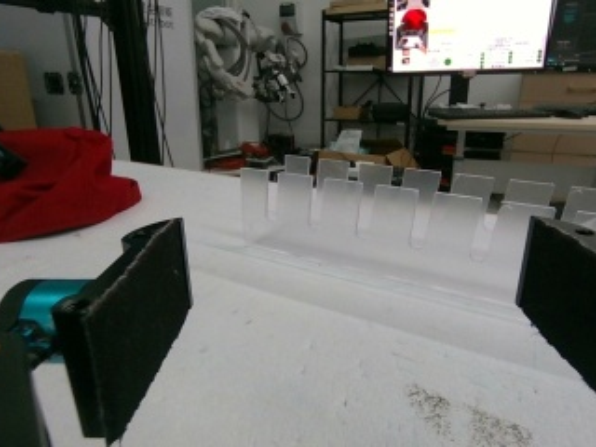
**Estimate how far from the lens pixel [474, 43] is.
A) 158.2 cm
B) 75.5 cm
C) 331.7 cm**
A)

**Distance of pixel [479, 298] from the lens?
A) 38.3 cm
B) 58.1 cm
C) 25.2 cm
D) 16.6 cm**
C)

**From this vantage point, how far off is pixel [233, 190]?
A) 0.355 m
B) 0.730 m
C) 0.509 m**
C)

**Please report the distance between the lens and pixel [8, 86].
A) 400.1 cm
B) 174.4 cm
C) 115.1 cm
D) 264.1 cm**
B)

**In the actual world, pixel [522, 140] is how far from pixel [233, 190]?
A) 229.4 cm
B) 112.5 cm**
A)

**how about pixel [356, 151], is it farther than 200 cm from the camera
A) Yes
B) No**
A)

